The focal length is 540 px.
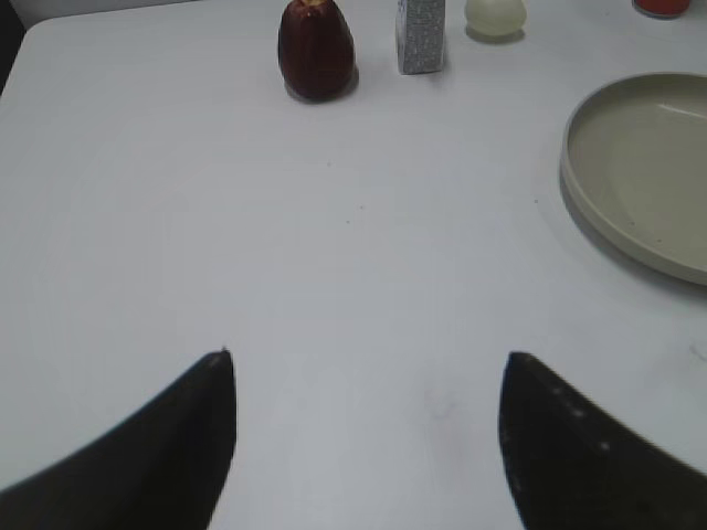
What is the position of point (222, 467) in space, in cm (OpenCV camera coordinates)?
(-2.7, 4.4, 11.1)

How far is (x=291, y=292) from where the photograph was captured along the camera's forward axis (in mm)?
351

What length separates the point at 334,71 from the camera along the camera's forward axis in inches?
17.90

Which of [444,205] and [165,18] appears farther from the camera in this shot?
[165,18]

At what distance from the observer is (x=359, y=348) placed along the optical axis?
32.7cm

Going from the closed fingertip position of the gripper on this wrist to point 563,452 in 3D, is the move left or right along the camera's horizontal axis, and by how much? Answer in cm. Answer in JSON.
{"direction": "right", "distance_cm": 3.1}

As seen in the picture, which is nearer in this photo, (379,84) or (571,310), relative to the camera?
(571,310)

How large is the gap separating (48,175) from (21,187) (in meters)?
0.020

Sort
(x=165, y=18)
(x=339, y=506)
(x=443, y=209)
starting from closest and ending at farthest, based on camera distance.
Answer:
(x=339, y=506) → (x=443, y=209) → (x=165, y=18)

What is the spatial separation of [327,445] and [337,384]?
0.034 meters

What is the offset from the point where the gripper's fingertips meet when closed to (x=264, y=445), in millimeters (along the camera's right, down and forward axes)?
(-52, 73, 173)

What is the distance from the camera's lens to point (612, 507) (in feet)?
0.232

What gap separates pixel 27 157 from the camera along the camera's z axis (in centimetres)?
42.1

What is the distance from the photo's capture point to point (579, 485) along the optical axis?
0.267 ft

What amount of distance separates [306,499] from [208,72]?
1.244ft

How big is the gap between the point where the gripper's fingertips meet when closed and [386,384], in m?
0.199

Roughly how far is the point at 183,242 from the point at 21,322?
0.107m

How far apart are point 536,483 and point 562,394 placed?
0.017m

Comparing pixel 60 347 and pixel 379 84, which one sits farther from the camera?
pixel 379 84

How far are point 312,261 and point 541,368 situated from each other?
0.266 meters

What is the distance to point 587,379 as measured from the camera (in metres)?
0.315

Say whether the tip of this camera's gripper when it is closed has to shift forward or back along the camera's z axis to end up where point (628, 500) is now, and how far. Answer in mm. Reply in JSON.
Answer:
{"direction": "back", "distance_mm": 53}

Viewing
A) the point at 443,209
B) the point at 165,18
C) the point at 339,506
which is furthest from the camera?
the point at 165,18

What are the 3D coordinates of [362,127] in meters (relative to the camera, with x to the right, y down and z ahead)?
(0.005, -0.101, 0.449)

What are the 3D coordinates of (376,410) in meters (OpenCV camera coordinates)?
(0.011, 0.090, 0.305)

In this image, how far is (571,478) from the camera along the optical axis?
8.4 centimetres

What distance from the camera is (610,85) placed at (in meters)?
0.437
